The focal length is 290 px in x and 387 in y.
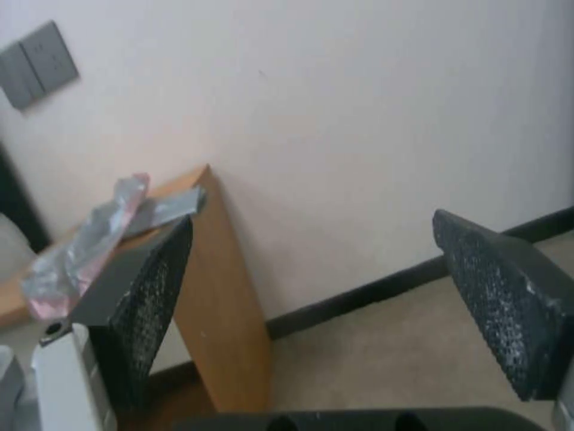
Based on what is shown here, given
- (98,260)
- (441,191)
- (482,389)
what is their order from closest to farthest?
(98,260) < (482,389) < (441,191)

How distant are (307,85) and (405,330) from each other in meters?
0.509

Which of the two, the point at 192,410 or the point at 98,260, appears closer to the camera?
the point at 98,260

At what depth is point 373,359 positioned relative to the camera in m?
0.703

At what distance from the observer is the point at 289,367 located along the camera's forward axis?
2.532ft

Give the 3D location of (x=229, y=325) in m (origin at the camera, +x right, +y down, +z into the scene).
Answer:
(-0.123, 0.176, 0.612)

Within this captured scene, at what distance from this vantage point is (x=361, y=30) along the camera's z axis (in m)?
0.584

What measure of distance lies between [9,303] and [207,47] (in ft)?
1.589

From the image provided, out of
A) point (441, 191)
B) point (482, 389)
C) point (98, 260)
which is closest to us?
point (98, 260)

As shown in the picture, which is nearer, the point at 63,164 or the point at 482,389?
the point at 482,389

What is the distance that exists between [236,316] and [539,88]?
30.00 inches

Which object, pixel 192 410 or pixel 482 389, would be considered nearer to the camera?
pixel 482 389

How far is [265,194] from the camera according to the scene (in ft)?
2.358

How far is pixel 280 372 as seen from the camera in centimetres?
76.8

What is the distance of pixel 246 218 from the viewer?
742 millimetres

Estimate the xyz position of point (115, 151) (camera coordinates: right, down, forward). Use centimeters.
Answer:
(-41.8, -11.5, 69.5)

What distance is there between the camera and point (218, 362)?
0.535 m

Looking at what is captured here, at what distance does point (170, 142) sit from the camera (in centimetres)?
68.3

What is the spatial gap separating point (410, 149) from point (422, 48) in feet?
0.524

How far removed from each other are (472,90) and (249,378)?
68.2cm

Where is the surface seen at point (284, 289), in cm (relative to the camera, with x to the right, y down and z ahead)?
(-1.0, 15.5, 81.0)

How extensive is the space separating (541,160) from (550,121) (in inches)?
2.62

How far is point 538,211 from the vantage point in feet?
2.332
